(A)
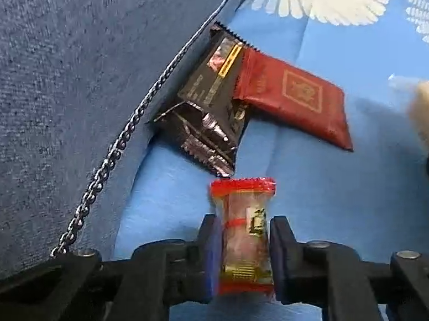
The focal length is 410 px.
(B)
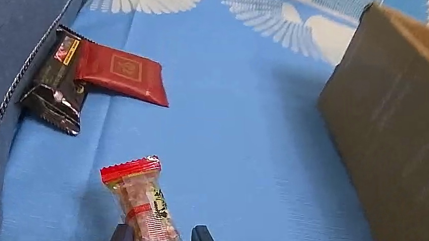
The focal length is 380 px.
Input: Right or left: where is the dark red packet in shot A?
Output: Right
